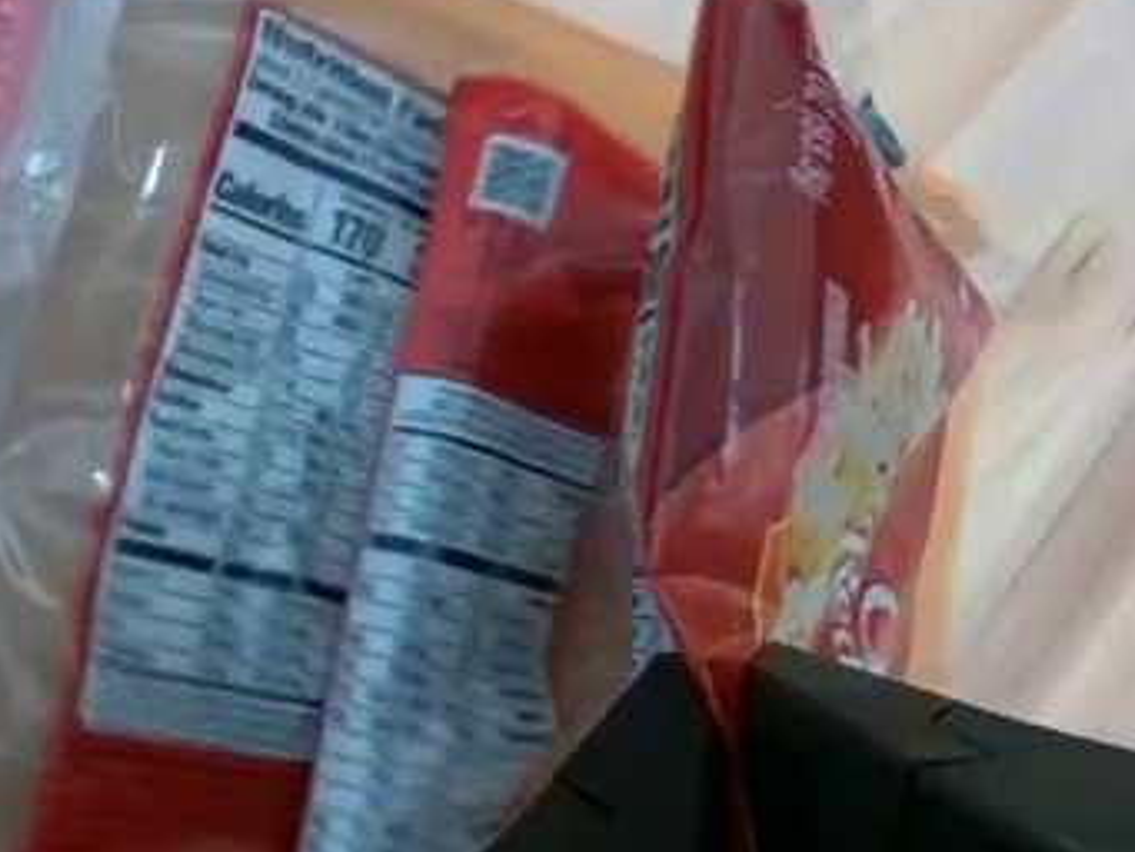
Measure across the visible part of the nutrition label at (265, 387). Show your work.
Real size: about 3.5 cm
Edges: (158, 364), (385, 414)
Apparent size = sqrt((385 - 158)^2 + (414 - 364)^2) = 232 px
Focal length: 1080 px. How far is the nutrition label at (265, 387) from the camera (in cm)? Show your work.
Depth = focal length * real size / apparent size = 1080 * 3.5 / 232 = 16.3 cm
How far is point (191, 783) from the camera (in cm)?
16.0
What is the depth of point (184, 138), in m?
0.174
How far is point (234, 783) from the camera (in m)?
0.162
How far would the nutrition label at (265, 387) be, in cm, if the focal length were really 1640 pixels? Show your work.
Depth = focal length * real size / apparent size = 1640 * 3.5 / 232 = 24.7 cm
